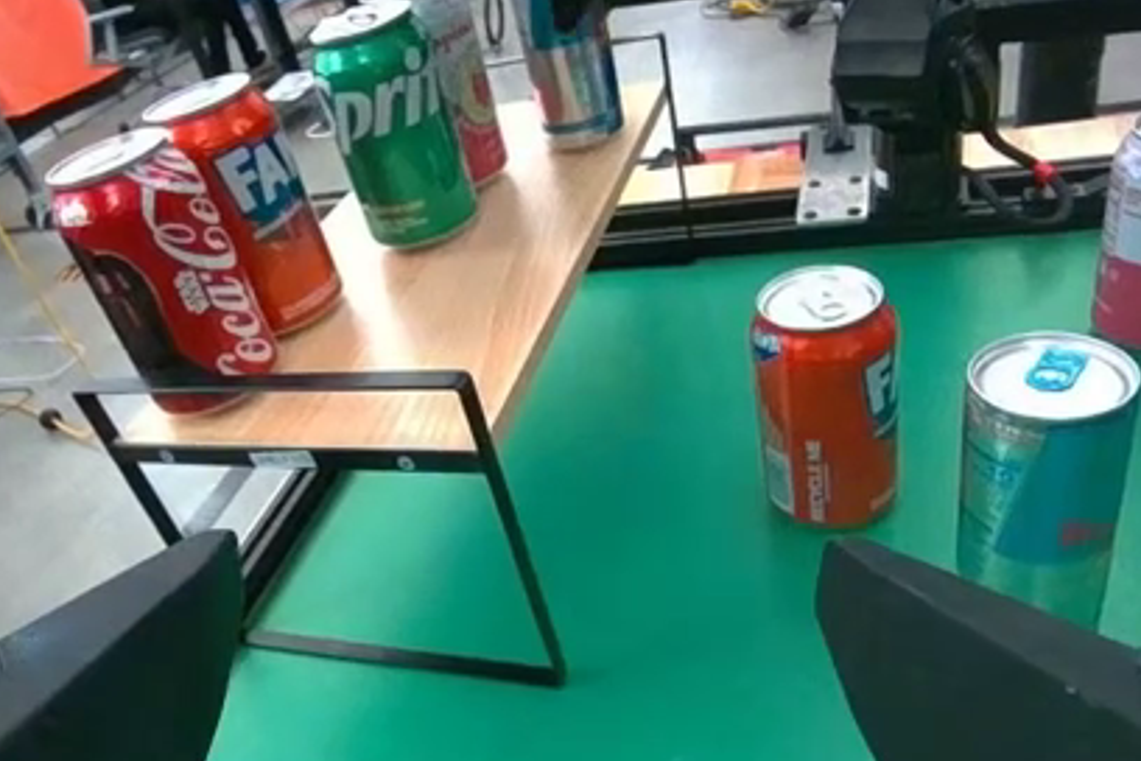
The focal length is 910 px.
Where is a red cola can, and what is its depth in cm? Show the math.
Position in the image: (146, 233)
Edges: (102, 302), (233, 228)
Apparent span = √((233 − 102)² + (302 − 228)²) = 150 px
Real span ≈ 6.5 cm
Distance from the camera = focal length × real span ÷ apparent span = 910 × 6.5 ÷ 150 = 39.4 cm
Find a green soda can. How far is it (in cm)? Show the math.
Position in the image: (376, 68)
Edges: (356, 10), (433, 241)
Apparent span = √((433 − 356)² + (241 − 10)²) = 243 px
Real span ≈ 12.4 cm
Distance from the camera = focal length × real span ÷ apparent span = 910 × 12.4 ÷ 243 = 46.4 cm
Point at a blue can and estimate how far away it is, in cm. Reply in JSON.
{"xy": [1052, 381], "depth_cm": 31.2}
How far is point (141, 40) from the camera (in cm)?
416.7
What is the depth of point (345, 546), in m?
0.559
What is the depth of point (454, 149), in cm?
49.5
